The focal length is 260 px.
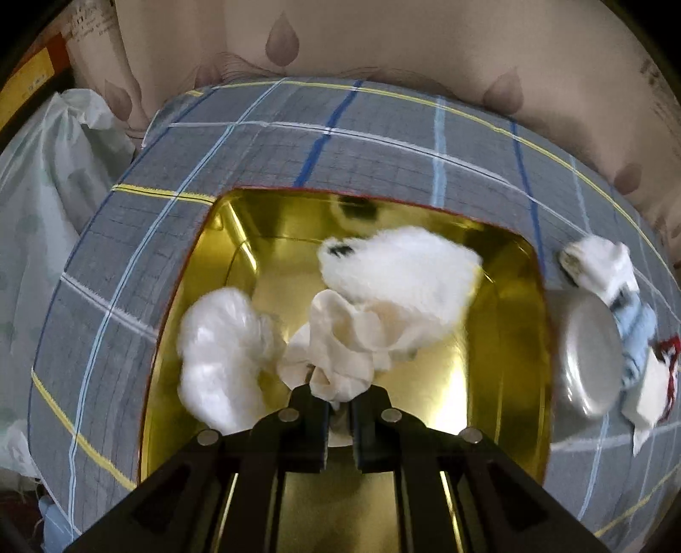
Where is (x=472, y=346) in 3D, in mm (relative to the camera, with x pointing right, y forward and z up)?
(81, 138, -32)

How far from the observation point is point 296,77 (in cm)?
26.2

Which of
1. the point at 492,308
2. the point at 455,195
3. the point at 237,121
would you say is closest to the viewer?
the point at 492,308

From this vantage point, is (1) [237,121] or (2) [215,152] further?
(1) [237,121]

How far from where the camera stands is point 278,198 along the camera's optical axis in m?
0.124

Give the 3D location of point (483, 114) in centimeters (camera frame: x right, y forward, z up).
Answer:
(18.4, 23.1, 22.3)

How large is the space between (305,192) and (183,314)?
3.16 inches

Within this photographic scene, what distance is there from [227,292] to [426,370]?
0.110 meters

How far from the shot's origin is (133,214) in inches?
6.86

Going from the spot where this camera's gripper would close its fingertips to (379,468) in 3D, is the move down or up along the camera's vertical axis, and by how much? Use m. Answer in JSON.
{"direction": "down", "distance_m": 0.019}

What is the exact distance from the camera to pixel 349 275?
10.3 cm

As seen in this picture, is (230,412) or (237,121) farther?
(237,121)

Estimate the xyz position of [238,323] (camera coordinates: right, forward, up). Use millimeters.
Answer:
(-41, 104, -13)

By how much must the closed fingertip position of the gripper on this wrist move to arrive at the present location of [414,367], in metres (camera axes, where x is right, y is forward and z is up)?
(0.043, 0.004, -0.006)

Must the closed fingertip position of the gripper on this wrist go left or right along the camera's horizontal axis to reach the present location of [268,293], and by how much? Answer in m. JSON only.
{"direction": "left", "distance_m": 0.039}

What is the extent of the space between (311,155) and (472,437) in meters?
0.216

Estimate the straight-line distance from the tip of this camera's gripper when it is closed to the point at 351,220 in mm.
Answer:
73

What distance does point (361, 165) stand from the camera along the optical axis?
190 mm

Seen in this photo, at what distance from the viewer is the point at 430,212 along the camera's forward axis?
4.63 inches

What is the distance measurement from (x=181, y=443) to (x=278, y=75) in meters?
0.417

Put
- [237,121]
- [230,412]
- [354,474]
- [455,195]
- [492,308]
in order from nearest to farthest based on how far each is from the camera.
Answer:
[230,412] → [354,474] → [492,308] → [455,195] → [237,121]

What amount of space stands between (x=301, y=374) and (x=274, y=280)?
66 mm

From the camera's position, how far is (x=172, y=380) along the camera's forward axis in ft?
0.308

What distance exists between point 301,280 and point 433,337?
8.4 centimetres

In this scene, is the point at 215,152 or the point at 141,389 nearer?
the point at 141,389

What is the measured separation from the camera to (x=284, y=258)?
0.156 meters

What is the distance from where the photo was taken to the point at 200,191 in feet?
0.597
